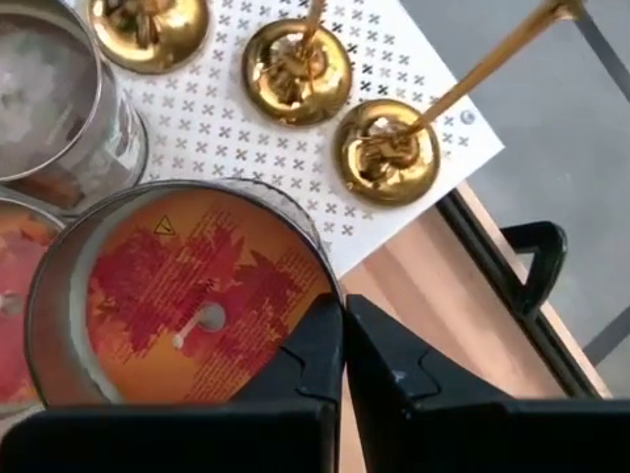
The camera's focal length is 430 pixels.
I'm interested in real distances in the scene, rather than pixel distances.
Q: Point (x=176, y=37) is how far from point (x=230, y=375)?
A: approx. 200 millimeters
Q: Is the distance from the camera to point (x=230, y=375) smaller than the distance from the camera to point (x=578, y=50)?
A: yep
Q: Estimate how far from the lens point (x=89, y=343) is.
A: approx. 119 millimeters
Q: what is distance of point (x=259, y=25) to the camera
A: approx. 254 millimeters
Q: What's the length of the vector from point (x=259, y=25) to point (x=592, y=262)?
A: approx. 1537 millimeters
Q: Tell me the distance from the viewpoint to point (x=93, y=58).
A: approx. 163 millimeters
